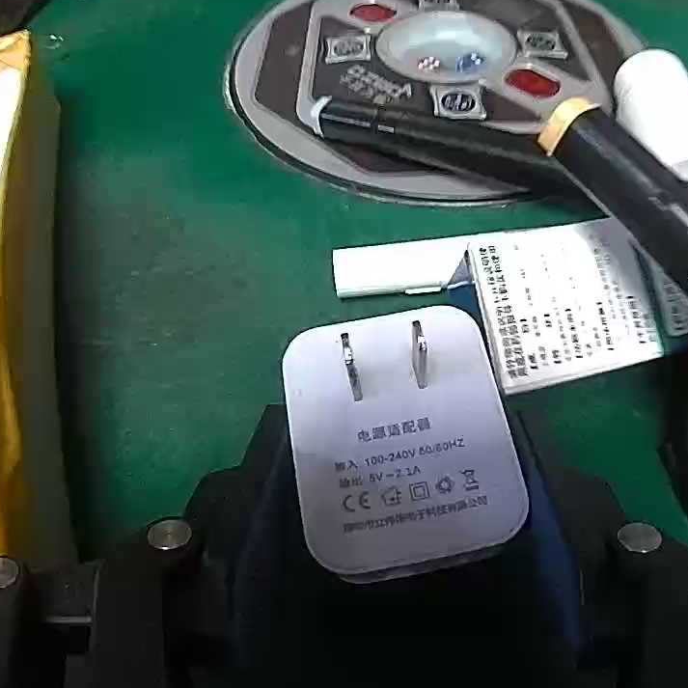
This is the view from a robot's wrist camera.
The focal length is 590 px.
Input: When you look at this picture and think about how far things are from the camera, which would you say is nearer, the green felt table near (x=178, y=220) or the white two-pronged plastic power adapter near (x=400, y=447)?
Output: The white two-pronged plastic power adapter.
Input: What is the distance between the camera and the black marker near (x=661, y=206)?
Output: Approximately 10.0 cm.
Input: width of the white two-pronged plastic power adapter near (x=400, y=447)?
Output: Approximately 4.0 cm.
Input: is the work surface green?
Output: Yes, it's green.
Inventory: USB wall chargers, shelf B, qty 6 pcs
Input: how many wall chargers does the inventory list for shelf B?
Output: 6 pcs
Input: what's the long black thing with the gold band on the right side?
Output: It looks like a black pen or marker with a gold band.
Input: Say the depth of the item near (x=10, y=220).
Output: Approximately 13.3 cm.
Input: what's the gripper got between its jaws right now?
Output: It has a white two-prong power adapter between its jaws.
